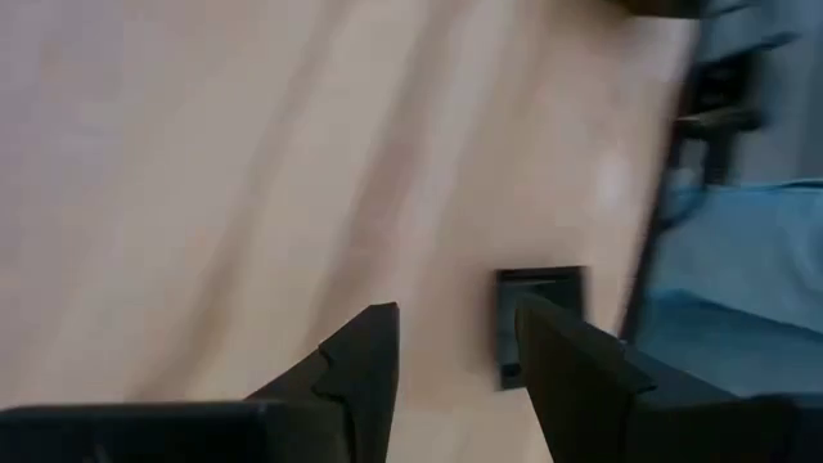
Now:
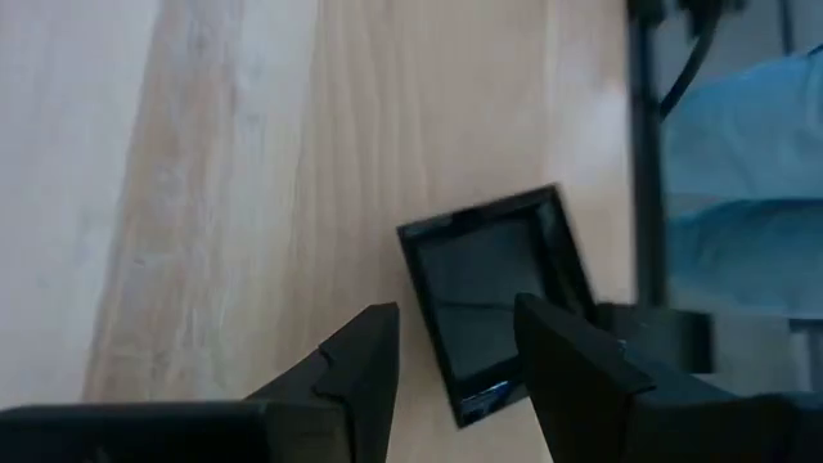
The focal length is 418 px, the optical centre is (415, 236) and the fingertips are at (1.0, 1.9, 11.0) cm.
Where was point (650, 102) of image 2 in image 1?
[657, 224]
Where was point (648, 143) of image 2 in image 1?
[649, 252]
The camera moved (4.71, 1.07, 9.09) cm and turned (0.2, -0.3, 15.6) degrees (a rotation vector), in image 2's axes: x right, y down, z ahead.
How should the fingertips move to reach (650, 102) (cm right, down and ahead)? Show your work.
Match in image 1: (657, 224)
Lens distortion: small
With the camera's turn undone = (657, 224) rotated by (-0.2, 0.3, -15.6) degrees = (648, 160)
Shift in y = 160 - 102 = 58 px
Pixels from centre = 160 - 236 = -76 px
Depth = (focal length × move down - pixels from centre × move ahead) / shift = (418 × 1.07 - (-76) × 9.09) / 58 = (447.26 - (-690.84)) / 58 = 1138.1 / 58 = 19.6 cm
Right of the camera = (x - centre x) × depth / focal length = (650 - 415) × 19.6 / 418 = 11.0 cm
Down from the camera = (y - centre y) × depth / focal length = (102 - 236) × 19.6 / 418 = -6.3 cm
From the fingertips = (right, down, depth) - fingertips = (11.0, -6.3, 19.6) - (1.0, 1.9, 11.0) = (10.0, -8.2, 8.6) cm
Between the fingers? no
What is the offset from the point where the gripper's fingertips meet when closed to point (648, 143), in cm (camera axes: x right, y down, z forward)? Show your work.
Match in image 1: (649, 252)
Lens distortion: small
With the camera's turn undone = (649, 252) rotated by (-0.2, 0.3, -15.6) degrees = (648, 189)
Shift in y = 189 - 143 = 46 px
Pixels from centre = 189 - 236 = -47 px
Depth = (focal length × move down - pixels from centre × move ahead) / shift = (418 × 1.07 - (-47) × 9.09) / 46 = (447.26 - (-427.23)) / 46 = 874.49 / 46 = 19.0 cm
Right of the camera = (x - centre x) × depth / focal length = (648 - 415) × 19.0 / 418 = 10.6 cm
Down from the camera = (y - centre y) × depth / focal length = (143 - 236) × 19.0 / 418 = -4.2 cm
From the fingertips = (right, down, depth) - fingertips = (10.6, -4.2, 19.0) - (1.0, 1.9, 11.0) = (9.6, -6.1, 8.0) cm
Between the fingers? no
